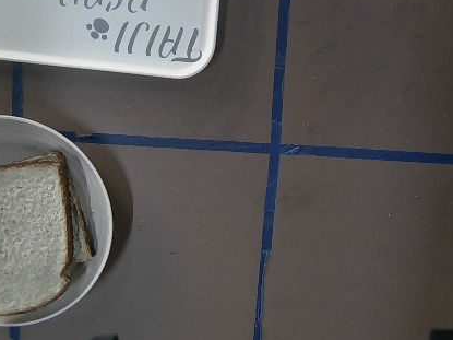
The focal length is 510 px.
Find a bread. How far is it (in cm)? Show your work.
Location: (11, 214)
Opposite edges: (3, 165), (30, 309)
Size in pixels = sqrt((30 - 3)**2 + (309 - 165)**2) = 147 px
Real size ~ 13.5 cm
Depth = focal length * real size / size in pixels = 510 * 13.5 / 147 = 46.8 cm
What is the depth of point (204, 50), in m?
0.47
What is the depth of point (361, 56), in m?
0.48
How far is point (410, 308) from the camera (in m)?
0.52
